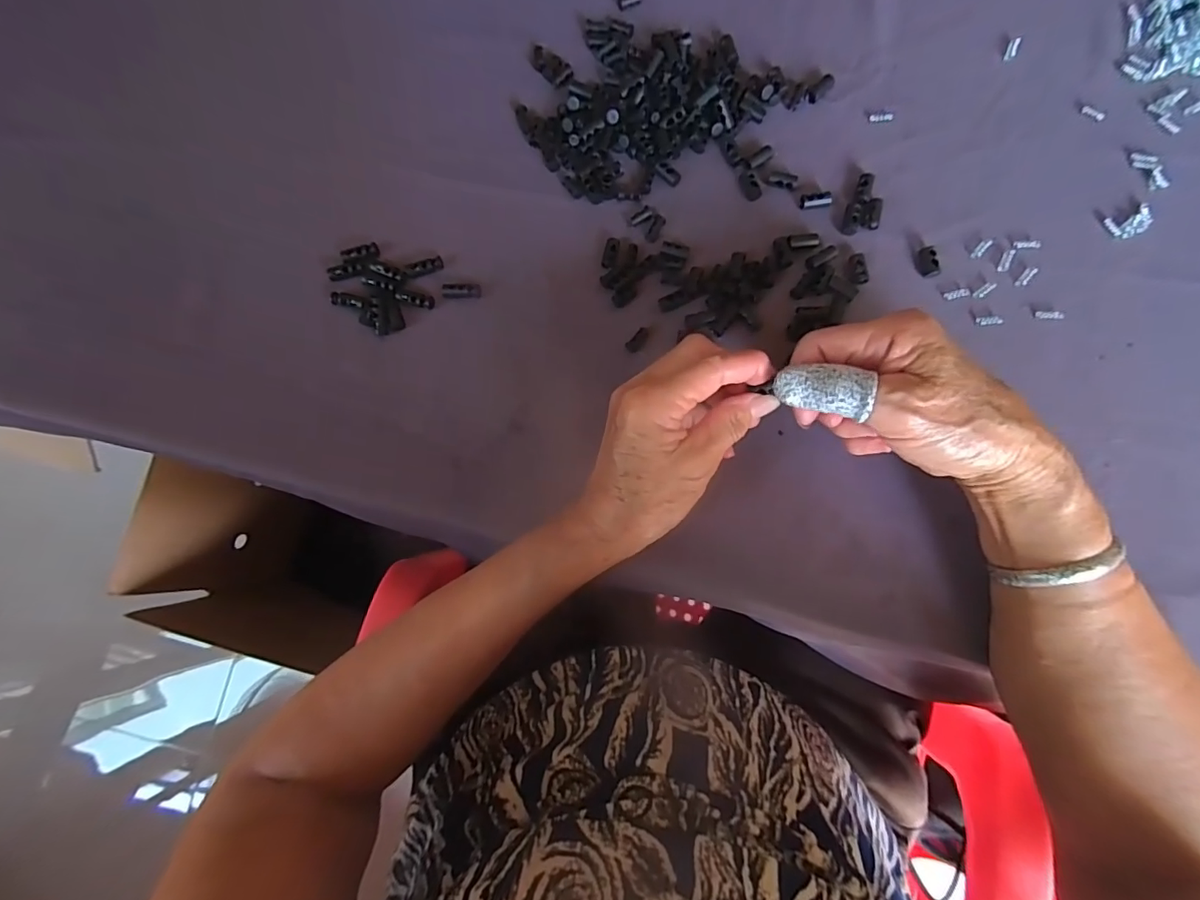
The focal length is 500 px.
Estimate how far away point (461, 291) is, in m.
0.336
